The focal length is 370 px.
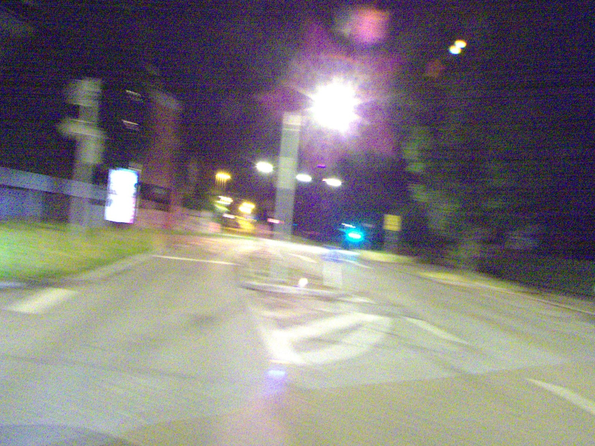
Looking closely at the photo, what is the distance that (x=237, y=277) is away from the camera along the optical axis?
10016 millimetres

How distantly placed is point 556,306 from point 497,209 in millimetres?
3999

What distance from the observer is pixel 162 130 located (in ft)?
130

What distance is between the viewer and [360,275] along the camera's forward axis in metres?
14.0

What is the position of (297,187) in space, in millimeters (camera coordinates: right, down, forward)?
(105, -6084, 65449)

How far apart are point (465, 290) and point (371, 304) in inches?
269

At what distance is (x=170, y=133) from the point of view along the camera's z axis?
40.5 meters

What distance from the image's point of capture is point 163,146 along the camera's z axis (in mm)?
39720

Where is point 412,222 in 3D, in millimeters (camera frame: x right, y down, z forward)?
(10072, -36, 31901)

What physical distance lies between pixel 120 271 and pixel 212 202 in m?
35.7

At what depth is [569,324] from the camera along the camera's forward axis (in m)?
8.40

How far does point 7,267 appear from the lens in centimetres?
616

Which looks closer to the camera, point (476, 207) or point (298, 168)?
point (476, 207)

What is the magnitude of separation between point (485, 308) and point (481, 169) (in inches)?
334

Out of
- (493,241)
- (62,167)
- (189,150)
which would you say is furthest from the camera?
(189,150)

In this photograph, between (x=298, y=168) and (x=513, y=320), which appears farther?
(x=298, y=168)

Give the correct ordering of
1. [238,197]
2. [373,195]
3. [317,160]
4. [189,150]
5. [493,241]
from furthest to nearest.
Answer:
1. [317,160]
2. [373,195]
3. [189,150]
4. [238,197]
5. [493,241]

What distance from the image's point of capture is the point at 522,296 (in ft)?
41.6

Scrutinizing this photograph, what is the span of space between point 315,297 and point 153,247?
786 cm

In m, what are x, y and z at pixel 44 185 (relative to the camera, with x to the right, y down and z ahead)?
(-17.93, -2.54, 26.61)

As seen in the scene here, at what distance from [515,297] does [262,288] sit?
9.09 metres

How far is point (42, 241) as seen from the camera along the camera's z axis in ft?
22.0

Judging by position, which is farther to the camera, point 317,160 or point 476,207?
point 317,160
